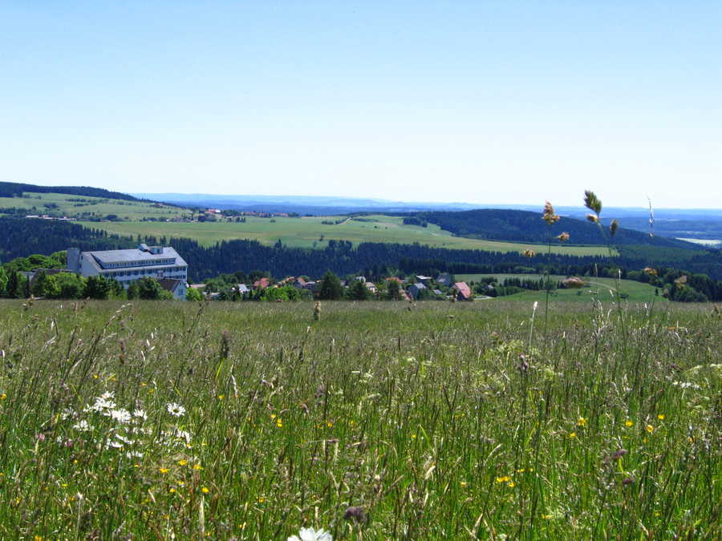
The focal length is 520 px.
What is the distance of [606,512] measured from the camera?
94.5 inches

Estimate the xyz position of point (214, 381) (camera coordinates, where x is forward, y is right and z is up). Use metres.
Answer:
(3.98, -1.11, -0.85)

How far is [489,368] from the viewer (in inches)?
210

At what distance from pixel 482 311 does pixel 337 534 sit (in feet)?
53.9

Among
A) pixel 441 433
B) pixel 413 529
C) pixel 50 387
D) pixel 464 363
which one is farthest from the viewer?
pixel 464 363

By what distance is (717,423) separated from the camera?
2719mm

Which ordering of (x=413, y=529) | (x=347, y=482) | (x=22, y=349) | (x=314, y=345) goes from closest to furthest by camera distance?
(x=413, y=529) → (x=347, y=482) → (x=22, y=349) → (x=314, y=345)

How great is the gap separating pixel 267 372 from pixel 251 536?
7.43ft

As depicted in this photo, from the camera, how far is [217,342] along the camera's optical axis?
830 centimetres

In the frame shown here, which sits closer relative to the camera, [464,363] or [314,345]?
[464,363]

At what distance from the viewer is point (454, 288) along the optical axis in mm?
9164

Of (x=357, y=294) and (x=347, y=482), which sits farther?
(x=357, y=294)

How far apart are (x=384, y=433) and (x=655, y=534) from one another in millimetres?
1629

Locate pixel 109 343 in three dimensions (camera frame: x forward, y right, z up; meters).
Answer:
(6.74, -3.23, -0.94)

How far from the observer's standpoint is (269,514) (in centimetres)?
216

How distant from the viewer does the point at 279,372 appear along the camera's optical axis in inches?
139

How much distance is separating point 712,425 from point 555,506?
91cm

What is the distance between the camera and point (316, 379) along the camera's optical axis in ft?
15.5

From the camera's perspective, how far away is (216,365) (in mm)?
5062

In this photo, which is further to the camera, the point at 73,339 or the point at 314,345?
the point at 314,345

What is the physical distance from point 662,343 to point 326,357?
12.4ft

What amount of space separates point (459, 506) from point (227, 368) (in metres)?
2.85

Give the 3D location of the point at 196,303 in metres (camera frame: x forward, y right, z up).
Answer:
(20.62, -6.48, -1.29)
